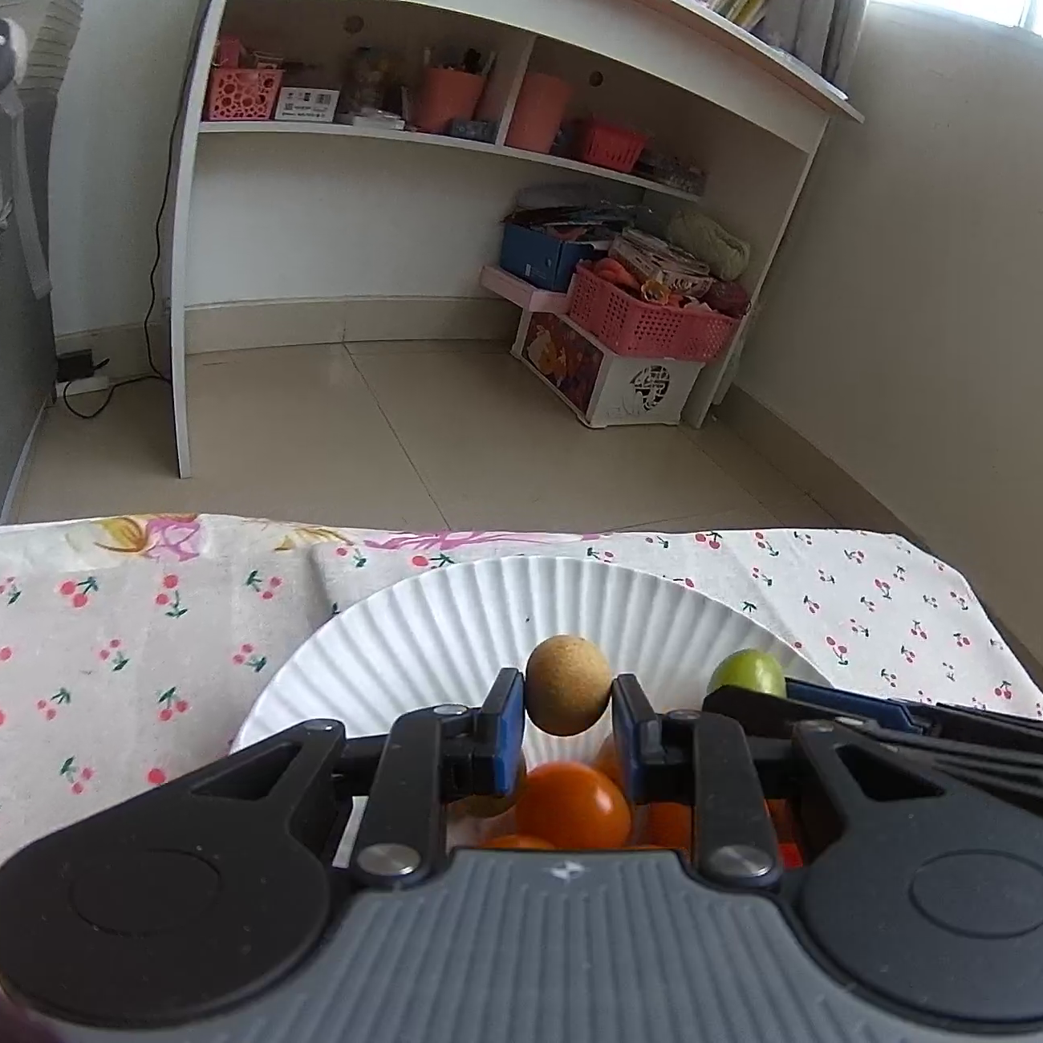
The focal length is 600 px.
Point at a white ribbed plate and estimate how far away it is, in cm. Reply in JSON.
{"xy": [431, 639], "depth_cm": 18.2}
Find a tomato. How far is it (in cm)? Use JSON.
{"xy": [569, 805], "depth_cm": 15.5}
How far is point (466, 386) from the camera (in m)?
1.09
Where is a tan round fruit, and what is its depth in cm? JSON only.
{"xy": [569, 675], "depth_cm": 14.3}
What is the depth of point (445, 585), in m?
0.19
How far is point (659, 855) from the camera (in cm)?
6.2
